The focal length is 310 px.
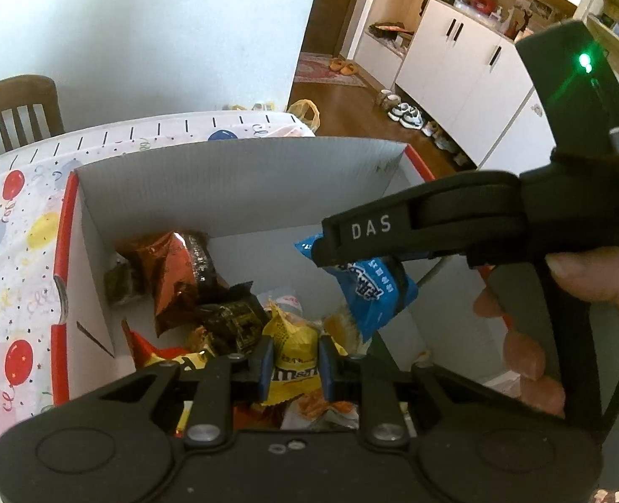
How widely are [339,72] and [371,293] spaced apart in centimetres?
262.0

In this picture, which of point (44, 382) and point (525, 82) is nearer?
point (44, 382)

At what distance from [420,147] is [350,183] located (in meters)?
1.889

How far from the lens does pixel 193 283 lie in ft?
0.605

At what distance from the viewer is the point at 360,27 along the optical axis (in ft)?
7.016

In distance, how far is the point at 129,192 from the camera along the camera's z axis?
0.649ft

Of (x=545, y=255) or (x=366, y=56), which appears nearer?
(x=545, y=255)

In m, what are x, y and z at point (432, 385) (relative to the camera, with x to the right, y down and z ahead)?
(0.036, 0.038, 0.079)

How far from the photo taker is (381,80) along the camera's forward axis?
2.206m

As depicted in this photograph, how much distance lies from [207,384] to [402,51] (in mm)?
2492

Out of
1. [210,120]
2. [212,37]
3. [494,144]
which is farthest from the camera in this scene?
[494,144]

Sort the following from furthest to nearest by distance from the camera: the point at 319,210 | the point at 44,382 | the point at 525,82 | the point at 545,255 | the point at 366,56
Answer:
1. the point at 366,56
2. the point at 525,82
3. the point at 319,210
4. the point at 44,382
5. the point at 545,255

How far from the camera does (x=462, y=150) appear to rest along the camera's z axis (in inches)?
70.62

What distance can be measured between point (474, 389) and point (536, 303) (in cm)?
4.2

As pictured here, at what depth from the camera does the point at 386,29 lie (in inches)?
78.03

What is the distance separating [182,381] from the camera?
0.085 metres

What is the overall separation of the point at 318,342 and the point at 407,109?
2197mm

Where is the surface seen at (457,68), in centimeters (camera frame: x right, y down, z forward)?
(91.3, -113.6, 152.6)

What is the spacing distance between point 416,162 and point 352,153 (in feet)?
0.184

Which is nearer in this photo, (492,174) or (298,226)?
(492,174)

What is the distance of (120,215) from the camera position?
20.9cm

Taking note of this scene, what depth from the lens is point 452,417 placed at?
6.0cm

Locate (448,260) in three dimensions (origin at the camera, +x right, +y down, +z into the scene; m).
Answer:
(0.110, 0.006, 0.230)
